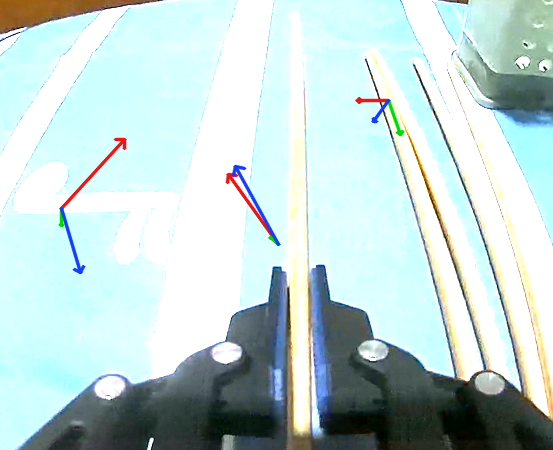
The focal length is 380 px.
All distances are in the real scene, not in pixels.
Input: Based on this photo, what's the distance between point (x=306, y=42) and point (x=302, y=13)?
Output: 2 inches
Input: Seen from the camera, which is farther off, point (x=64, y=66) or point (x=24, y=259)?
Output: Point (x=64, y=66)
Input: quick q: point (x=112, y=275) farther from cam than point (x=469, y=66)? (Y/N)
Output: N
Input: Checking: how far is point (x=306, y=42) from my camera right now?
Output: 9 inches
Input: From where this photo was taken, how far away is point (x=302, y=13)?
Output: 10 inches
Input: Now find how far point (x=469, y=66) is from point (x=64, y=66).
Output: 11 inches
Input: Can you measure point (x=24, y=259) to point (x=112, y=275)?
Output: 2 inches
